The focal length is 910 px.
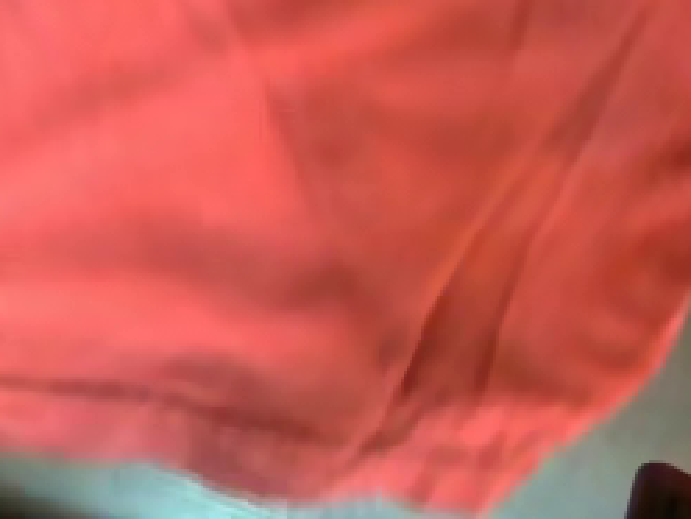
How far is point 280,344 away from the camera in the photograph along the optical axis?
19.8cm

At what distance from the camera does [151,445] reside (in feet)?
0.647

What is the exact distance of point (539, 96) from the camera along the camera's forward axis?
19.7 cm

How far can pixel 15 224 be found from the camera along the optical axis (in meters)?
0.169

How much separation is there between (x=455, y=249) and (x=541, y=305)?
0.087ft

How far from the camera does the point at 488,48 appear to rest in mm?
189

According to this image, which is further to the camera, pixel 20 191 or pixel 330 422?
pixel 330 422

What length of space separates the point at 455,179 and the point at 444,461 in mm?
68

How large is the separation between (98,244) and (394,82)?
0.222 ft

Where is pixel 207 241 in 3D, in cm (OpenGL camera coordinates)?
(-2.8, 0.4, -18.4)

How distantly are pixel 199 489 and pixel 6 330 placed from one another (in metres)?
0.063

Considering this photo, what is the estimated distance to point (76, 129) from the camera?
0.166 meters

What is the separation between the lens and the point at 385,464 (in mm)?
214

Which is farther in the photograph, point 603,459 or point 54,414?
point 603,459

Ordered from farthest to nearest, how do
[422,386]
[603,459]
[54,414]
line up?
[603,459] > [422,386] > [54,414]

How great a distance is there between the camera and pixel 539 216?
21.0cm

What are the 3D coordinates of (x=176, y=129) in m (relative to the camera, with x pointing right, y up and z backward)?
(-0.033, 0.025, -0.173)

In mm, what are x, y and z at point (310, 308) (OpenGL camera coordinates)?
(-8, -10, -198)

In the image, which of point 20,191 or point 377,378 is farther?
point 377,378

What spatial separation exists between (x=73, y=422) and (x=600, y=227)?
12.5cm

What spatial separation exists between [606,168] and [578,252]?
20mm

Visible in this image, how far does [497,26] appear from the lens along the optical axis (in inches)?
7.39

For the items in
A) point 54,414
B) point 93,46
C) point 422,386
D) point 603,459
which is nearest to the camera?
point 93,46
